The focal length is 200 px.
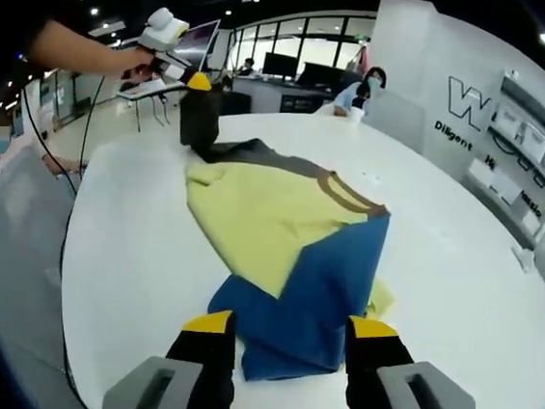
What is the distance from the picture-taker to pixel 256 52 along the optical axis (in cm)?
444.8

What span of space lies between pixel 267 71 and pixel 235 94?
1.862 feet

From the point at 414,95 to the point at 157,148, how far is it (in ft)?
8.68

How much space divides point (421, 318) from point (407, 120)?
1237 mm

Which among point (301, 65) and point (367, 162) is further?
point (301, 65)

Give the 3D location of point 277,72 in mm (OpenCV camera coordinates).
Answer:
(35, -1913, 2510)

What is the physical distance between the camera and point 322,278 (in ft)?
0.61

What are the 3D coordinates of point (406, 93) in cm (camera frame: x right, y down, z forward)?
(157.3, -140.8, 180.8)

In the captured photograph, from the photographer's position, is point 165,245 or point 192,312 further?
point 165,245

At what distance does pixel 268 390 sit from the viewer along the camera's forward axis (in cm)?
11.2

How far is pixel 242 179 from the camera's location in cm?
31.4

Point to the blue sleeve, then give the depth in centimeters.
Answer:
[299,310], 15.6 centimeters

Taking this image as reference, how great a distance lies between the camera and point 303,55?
11.462ft

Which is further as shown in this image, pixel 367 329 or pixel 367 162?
pixel 367 162

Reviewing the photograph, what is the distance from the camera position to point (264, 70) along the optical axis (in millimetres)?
2398

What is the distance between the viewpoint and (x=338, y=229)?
0.834ft

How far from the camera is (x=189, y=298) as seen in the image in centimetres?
16.9

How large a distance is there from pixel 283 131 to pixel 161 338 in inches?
22.21
